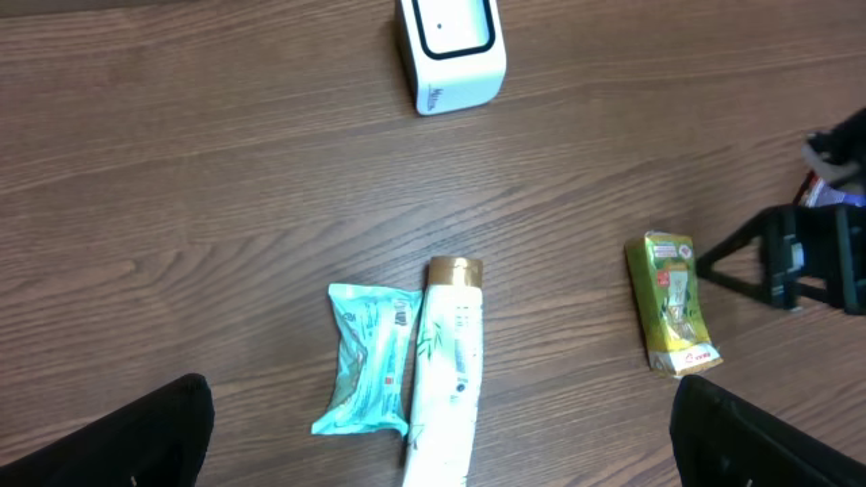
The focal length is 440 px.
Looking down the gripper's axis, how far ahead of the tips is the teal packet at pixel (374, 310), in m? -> 0.246 meters forward.
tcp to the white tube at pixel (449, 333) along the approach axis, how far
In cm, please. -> 22.8 centimeters.
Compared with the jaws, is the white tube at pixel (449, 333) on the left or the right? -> Right.
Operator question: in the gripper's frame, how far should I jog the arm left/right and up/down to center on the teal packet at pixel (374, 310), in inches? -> Go 2.1 inches to the left and 5.7 inches down.
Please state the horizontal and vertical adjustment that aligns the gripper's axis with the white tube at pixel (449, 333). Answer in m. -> Aligning the claw with the white tube at pixel (449, 333) in the tool frame takes 0.013 meters to the right and 0.157 meters down.
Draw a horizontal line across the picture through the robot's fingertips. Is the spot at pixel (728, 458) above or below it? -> The spot at pixel (728, 458) appears below the robot's fingertips in the picture.
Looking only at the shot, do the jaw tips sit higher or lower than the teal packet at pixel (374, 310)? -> The jaw tips are lower in the shot.
